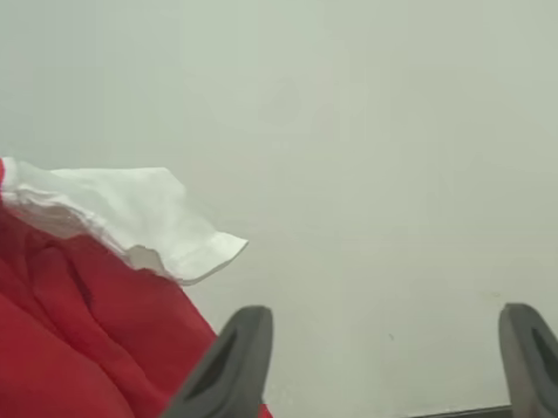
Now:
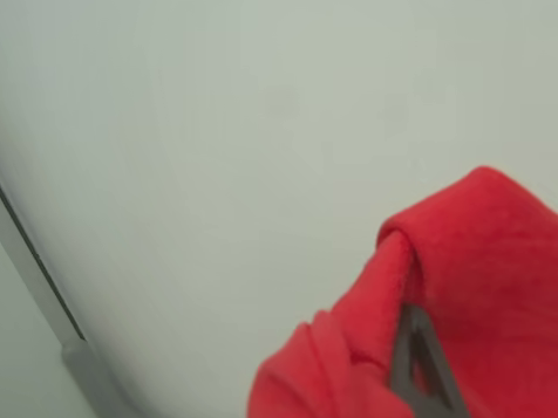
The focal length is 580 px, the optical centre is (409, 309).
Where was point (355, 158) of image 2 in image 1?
[271, 139]
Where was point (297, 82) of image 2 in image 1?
[200, 71]
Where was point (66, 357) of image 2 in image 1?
hidden
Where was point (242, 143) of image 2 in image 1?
[155, 143]
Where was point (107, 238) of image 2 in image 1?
hidden
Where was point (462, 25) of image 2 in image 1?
out of view
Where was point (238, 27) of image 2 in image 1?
[133, 24]
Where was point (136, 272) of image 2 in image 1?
hidden
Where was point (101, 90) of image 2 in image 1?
[2, 112]
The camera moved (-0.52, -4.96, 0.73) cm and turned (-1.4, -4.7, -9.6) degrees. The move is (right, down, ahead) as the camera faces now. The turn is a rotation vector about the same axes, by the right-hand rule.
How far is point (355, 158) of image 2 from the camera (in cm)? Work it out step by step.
In image 1: (271, 139)
Lens distortion: small
Without the rotation = (271, 139) rotated by (1.4, 4.7, 9.6) degrees = (350, 109)
Shift in y = 109 - 158 = -49 px
Pixels from centre = 109 - 309 = -200 px
Depth = (focal length × move down - pixels from centre × move ahead) / shift = (580 × (-4.96) - (-200) × 0.73) / (-49) = (-2876.8 - (-146)) / (-49) = -2730.8 / (-49) = 55.7 cm
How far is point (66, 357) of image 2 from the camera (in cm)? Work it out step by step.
In image 1: hidden, so can't triangulate
Depth ≈ 79.9 cm
